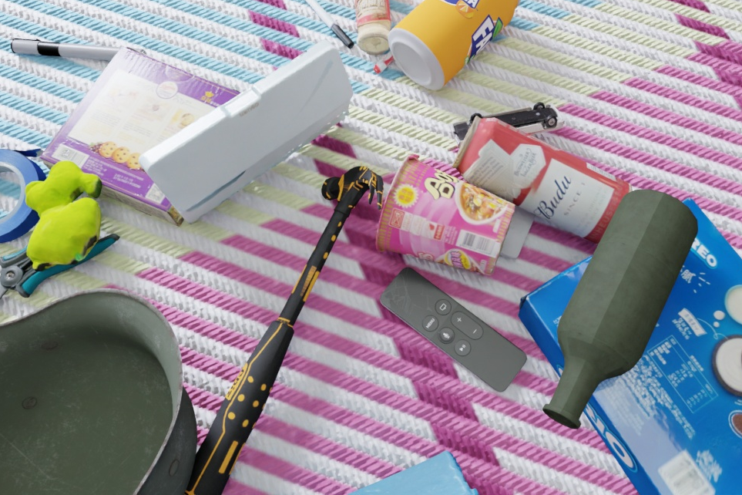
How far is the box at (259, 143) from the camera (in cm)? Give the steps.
Edge pixels: (161, 192), (345, 70)
Actual span ≈ 20.6 cm
Span in pixels = sqrt((345 - 161)^2 + (192 - 70)^2) = 221 px
Focal length ≈ 710 px
Depth = focal length * actual span / span in pixels = 710 * 20.6 / 221 = 66.2 cm
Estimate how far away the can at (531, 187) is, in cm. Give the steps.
Edge pixels: (463, 138), (613, 215)
Actual span ≈ 16.1 cm
Span in pixels = sqrt((613 - 463)^2 + (215 - 138)^2) = 169 px
Depth = focal length * actual span / span in pixels = 710 * 16.1 / 169 = 67.6 cm
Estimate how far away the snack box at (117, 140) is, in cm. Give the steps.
Edge pixels: (42, 159), (183, 220)
Actual span ≈ 15.5 cm
Span in pixels = sqrt((183 - 42)^2 + (220 - 159)^2) = 154 px
Depth = focal length * actual span / span in pixels = 710 * 15.5 / 154 = 71.5 cm
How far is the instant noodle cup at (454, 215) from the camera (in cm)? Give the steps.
Edge pixels: (385, 197), (506, 238)
Actual span ≈ 11.8 cm
Span in pixels = sqrt((506 - 385)^2 + (238 - 197)^2) = 128 px
Depth = focal length * actual span / span in pixels = 710 * 11.8 / 128 = 65.5 cm
